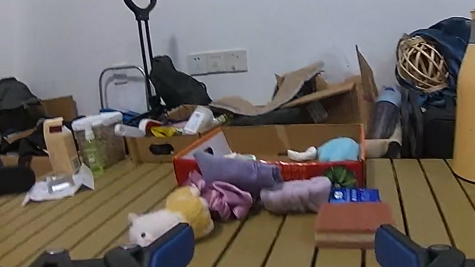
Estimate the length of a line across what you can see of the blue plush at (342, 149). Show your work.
True size ≈ 8.6 cm
Edge pixels: (317, 151), (359, 148)
Size in the image = √((359 − 317)² + (151 − 148)²) = 42 px
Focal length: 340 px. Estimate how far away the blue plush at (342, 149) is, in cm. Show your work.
Depth = focal length × true size ÷ size in the image = 340 × 8.6 ÷ 42 = 69.6 cm
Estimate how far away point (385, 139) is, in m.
0.804
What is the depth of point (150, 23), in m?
1.321
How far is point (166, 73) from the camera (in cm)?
113.3
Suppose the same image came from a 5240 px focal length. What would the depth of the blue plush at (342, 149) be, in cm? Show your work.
Depth = focal length × true size ÷ size in the image = 5240 × 8.6 ÷ 42 = 1073.0 cm
